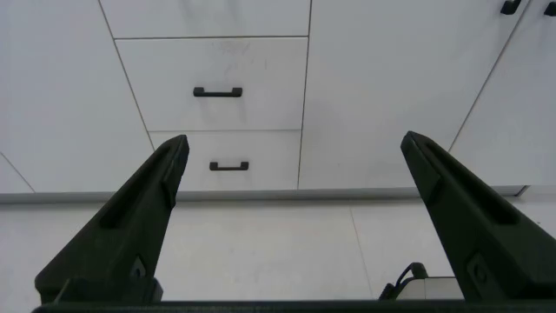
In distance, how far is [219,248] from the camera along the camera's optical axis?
30.94 inches

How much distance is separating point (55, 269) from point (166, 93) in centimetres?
59.9

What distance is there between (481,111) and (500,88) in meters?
0.061

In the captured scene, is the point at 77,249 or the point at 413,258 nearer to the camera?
the point at 77,249

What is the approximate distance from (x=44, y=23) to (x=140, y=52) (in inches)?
6.55

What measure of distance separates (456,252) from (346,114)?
58.9 cm

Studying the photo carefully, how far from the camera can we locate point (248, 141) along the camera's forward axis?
0.699 m

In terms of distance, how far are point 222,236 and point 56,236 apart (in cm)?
46.6

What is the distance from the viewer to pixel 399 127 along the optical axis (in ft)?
2.258

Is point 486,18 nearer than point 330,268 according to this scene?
Yes

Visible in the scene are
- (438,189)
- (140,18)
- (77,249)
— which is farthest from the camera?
(140,18)

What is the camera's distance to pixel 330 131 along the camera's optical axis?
0.691 m

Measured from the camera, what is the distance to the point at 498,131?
70.6 cm

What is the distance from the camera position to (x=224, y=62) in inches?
22.47

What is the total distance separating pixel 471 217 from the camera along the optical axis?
3.41 inches

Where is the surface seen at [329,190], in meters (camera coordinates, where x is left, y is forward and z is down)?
(-0.166, 0.881, 0.096)

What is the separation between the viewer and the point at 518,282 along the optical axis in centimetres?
7.0

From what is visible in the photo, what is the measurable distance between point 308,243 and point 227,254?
22.7cm

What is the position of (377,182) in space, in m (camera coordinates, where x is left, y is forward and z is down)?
(-0.290, 0.811, 0.064)

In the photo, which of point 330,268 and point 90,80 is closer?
point 90,80

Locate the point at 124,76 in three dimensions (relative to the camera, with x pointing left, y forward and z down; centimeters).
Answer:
(31.3, 58.8, -17.3)

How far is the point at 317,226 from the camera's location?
839 millimetres

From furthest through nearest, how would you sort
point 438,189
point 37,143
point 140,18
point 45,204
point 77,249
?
point 45,204 → point 37,143 → point 140,18 → point 438,189 → point 77,249
